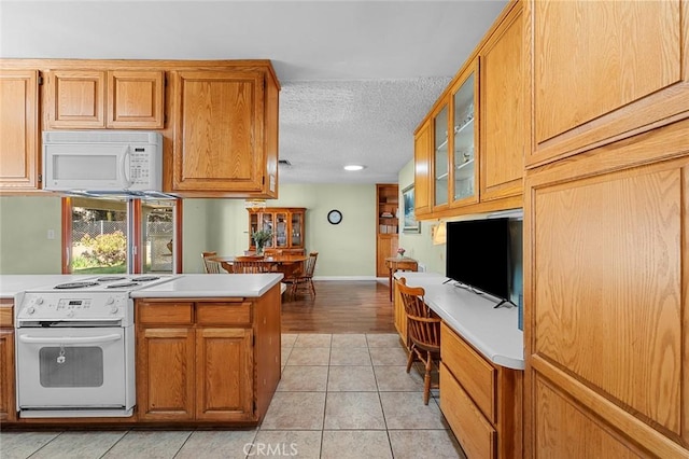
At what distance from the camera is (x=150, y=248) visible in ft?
16.1

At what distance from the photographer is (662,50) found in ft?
2.04

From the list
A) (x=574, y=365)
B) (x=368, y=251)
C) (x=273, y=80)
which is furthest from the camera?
(x=368, y=251)

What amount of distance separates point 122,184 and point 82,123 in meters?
0.56

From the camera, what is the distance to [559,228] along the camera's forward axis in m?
0.92

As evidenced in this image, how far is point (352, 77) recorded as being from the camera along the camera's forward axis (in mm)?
2393

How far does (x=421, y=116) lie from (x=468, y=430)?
2679mm

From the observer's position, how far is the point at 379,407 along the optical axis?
7.24 feet

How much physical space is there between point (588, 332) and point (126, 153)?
8.41ft

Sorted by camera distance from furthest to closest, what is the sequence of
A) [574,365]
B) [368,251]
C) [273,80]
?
[368,251]
[273,80]
[574,365]

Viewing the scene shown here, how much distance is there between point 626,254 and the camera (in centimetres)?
71

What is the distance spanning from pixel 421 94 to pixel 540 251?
2.05 metres

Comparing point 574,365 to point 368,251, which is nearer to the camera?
point 574,365

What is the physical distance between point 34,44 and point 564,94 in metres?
2.94

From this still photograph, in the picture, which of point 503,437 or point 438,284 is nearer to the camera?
point 503,437

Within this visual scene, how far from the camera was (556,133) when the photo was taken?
3.06 ft

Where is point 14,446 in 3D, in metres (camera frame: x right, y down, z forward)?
(-1.89, 1.24, 1.82)

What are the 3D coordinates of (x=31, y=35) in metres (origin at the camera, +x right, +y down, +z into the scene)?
(-1.89, -1.18, 1.92)

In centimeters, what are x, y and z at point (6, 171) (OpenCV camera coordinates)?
(-233, -40, 219)

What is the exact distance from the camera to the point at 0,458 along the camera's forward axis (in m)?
1.72

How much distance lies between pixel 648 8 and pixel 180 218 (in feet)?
19.1

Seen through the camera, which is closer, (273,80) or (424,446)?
(424,446)

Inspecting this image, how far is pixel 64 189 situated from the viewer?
212cm
